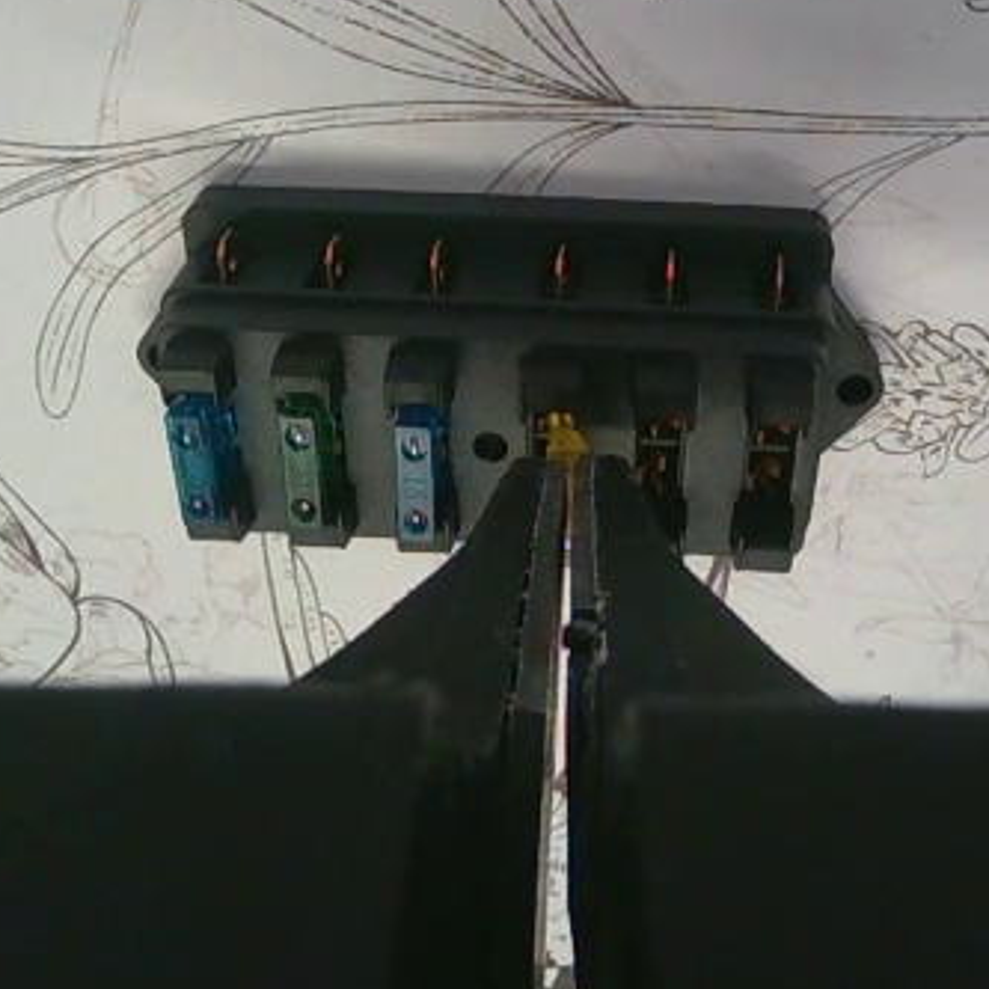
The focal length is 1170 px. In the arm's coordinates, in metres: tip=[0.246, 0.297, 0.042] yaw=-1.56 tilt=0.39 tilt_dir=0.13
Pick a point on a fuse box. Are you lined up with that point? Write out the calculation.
Fuse box: pixel (512, 322)
Spot straight below the gripper: (542, 431)
Gap right in the picture: about -0.005 m
Gap up in the picture: about 0.013 m
Picture right, in the arm's axes = (cos(yaw), sin(yaw)) = (cos(-1.56), sin(-1.56)) = (0.011, -1.000)
Picture up, in the arm's axes = (-sin(yaw), cos(yaw)) = (1.000, 0.011)
Move = gap right * picture right + gap up * picture up = -0.005 * (0.011, -1.000) + 0.013 * (1.000, 0.011) = (0.013, 0.005) m
Goal = tip + move = (0.246, 0.297) + (0.013, 0.005) = (0.259, 0.302) m
Length of the move = sqrt(0.013^2 + 0.005^2) = 0.014 m
Lined up (within 0.02 m)? 0.014 < 0.02, so yes
